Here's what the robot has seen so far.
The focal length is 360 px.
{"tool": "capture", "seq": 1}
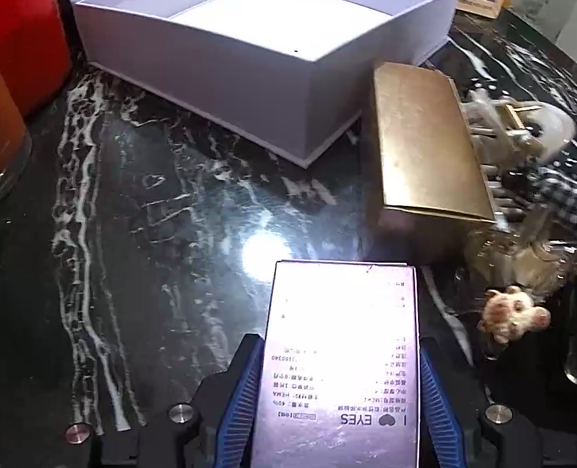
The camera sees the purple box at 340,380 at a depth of 103 mm.
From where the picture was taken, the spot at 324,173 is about 176 mm away.
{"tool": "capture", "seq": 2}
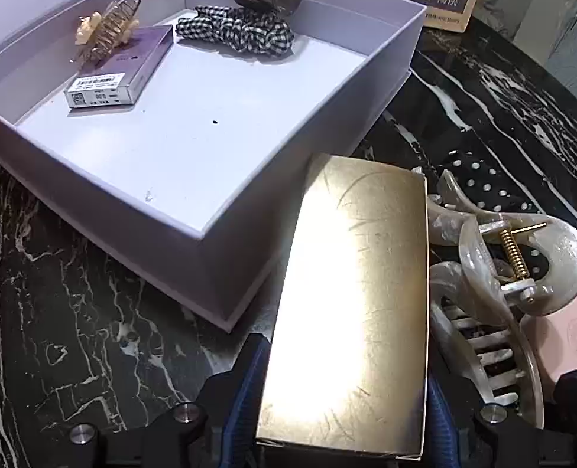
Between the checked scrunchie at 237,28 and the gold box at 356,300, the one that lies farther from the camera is the checked scrunchie.
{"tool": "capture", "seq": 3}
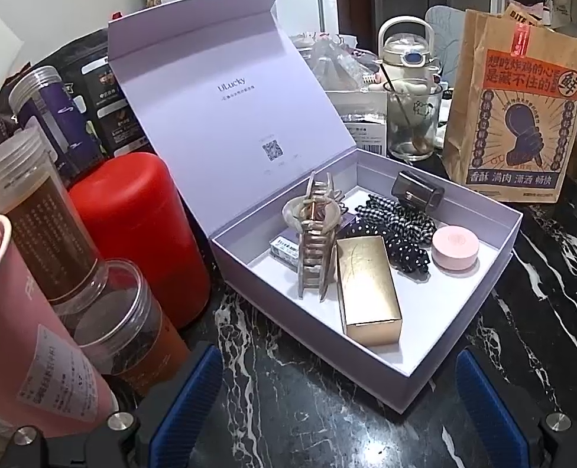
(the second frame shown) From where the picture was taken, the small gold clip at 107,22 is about 193 mm away.
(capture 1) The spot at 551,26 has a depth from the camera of 1456 mm.
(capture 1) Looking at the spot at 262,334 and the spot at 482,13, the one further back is the spot at 482,13.
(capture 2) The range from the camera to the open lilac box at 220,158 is 177 mm.
